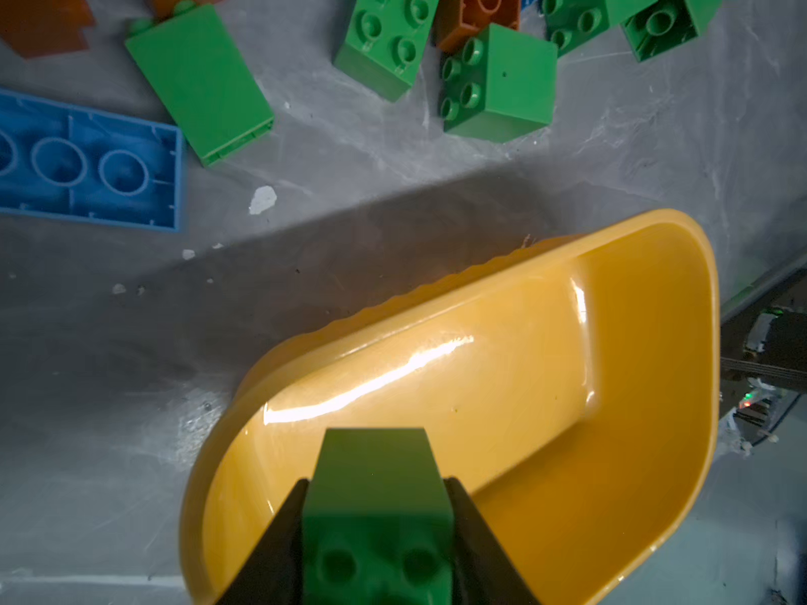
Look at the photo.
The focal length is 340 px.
Question: Suppose a radar at the camera lens pinged once. Would the echo off the reddish-brown lego near 451,23 arrive before the echo off the small green brick near 377,511?
[a] yes [b] no
Answer: [b]

Question: Flicking between left and right images of a stereo camera here, which would appear to jump more: the small green brick near 377,511 or the reddish-brown lego near 451,23?
[a] the small green brick [b] the reddish-brown lego
Answer: [a]

